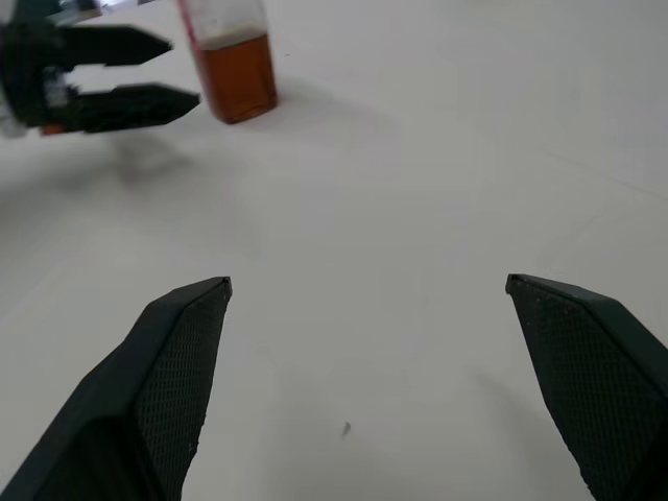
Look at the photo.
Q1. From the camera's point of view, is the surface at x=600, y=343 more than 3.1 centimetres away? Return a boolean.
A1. True

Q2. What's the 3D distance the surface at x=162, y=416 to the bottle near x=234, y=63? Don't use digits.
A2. Thirty-one centimetres

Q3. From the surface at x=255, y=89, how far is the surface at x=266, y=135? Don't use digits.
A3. Four centimetres

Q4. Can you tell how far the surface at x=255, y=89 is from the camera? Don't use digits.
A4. Thirty-four centimetres

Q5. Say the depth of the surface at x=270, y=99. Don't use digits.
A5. Thirty-five centimetres

